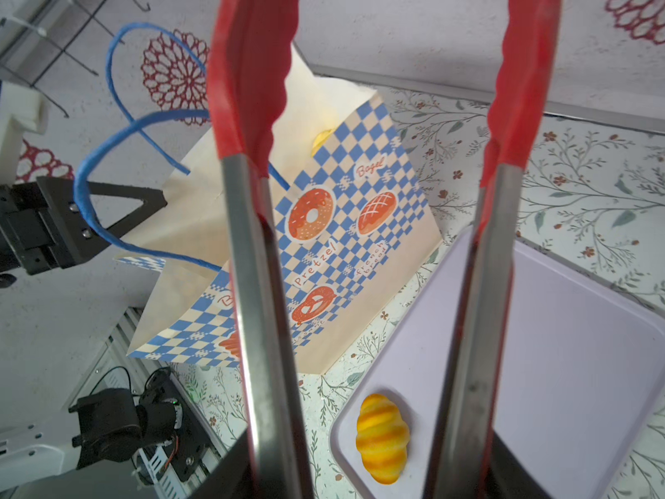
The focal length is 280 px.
Question: Which horizontal direction does the tray located at <593, 351> take toward the yellow loaf in this image, right or left?
Answer: left

Question: what move in the camera's directions, left/right, up/down and forward/back, gets the bag located at <357, 233> to where the yellow loaf located at <382, 430> is? Give it in mm.
Answer: right: 29 mm, then down: 227 mm, then forward: 51 mm

Question: Which direction on screen, down or up, brings the yellow loaf to the tray located at <593, 351>?
Answer: up

Question: Would a 300 mm advance along the gripper axis leave the fingertips short of the level of the tray located at <593, 351>? True or false?
Answer: false

